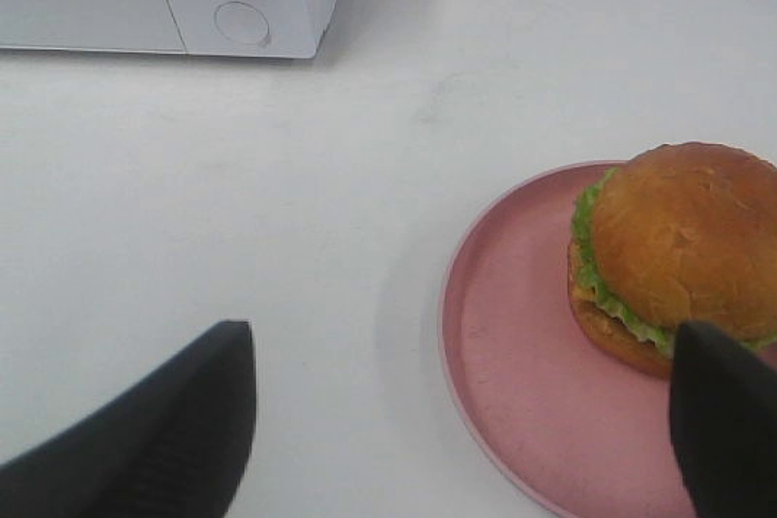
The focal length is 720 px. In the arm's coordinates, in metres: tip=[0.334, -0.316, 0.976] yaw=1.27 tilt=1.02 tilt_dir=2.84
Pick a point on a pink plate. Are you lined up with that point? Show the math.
Pink plate: at (509, 342)
Where the gripper would land, going straight down: below the picture
Offset right in the picture: about 0.029 m
Offset up in the picture: about 0.119 m
Picture right, in the arm's axes = (cos(yaw), sin(yaw)) = (cos(1.27), sin(1.27)) = (0.296, 0.955)
Picture up, in the arm's axes = (-sin(yaw), cos(yaw)) = (-0.955, 0.296)
Move = offset right * picture right + offset up * picture up = 0.029 * (0.296, 0.955) + 0.119 * (-0.955, 0.296) = (-0.105, 0.063) m
Target = tip + move = (0.334, -0.316) + (-0.105, 0.063) = (0.229, -0.253) m
Distance to move = sqrt((-0.105)^2 + 0.063^2) = 0.122 m
Lined up (within 0.02 m)? 0.122 >= 0.02, so no
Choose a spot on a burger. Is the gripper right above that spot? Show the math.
Burger: at (699, 242)
Where the gripper would land, going straight down: below the picture
Offset right in the picture: about 0.106 m
Offset up in the picture: about 0.124 m
Picture right, in the arm's axes = (cos(yaw), sin(yaw)) = (cos(1.27), sin(1.27)) = (0.296, 0.955)
Picture up, in the arm's axes = (-sin(yaw), cos(yaw)) = (-0.955, 0.296)
Move = offset right * picture right + offset up * picture up = 0.106 * (0.296, 0.955) + 0.124 * (-0.955, 0.296) = (-0.087, 0.138) m
Target = tip + move = (0.334, -0.316) + (-0.087, 0.138) = (0.247, -0.178) m
Distance to move = sqrt((-0.087)^2 + 0.138^2) = 0.163 m
Lined up (within 0.02 m)? 0.163 >= 0.02, so no
